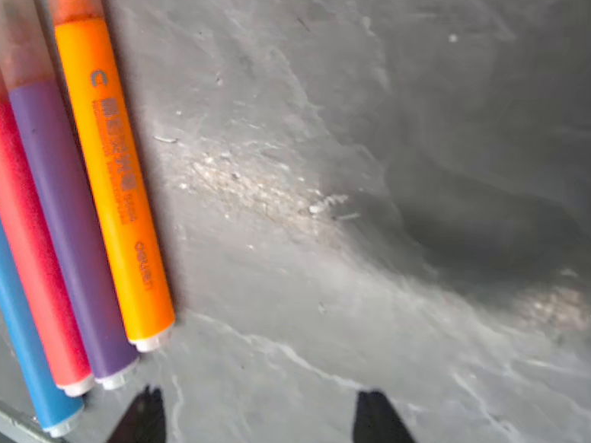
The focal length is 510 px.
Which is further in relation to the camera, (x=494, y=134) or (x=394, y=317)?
(x=394, y=317)

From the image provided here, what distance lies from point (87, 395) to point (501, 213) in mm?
158

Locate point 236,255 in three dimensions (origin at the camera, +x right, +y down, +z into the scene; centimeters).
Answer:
(-1.8, 0.9, 16.0)

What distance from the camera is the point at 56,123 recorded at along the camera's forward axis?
153 millimetres

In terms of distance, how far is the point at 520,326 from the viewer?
141 mm

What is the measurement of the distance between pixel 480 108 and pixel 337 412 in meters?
0.094

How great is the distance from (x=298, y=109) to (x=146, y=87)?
0.160 feet

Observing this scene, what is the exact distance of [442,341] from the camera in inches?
5.87

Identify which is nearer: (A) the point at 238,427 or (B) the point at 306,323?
(B) the point at 306,323

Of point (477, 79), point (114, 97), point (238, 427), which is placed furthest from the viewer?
point (238, 427)

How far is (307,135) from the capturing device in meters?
0.140

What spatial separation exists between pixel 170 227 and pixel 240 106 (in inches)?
1.79

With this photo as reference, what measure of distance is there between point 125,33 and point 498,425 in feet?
0.483

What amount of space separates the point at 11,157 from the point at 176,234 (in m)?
0.060

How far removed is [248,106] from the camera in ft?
0.467

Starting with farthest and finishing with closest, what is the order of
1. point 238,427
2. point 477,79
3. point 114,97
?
point 238,427, point 114,97, point 477,79

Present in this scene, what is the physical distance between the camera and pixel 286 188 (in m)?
0.148

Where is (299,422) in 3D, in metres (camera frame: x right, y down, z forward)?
(0.001, 0.057, 0.173)

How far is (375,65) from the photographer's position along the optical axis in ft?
0.423

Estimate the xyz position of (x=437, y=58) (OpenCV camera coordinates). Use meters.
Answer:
(0.035, -0.038, 0.124)

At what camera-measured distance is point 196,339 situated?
0.175 metres

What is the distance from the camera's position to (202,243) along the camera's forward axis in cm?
16.2

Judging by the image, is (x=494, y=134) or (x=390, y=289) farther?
(x=390, y=289)
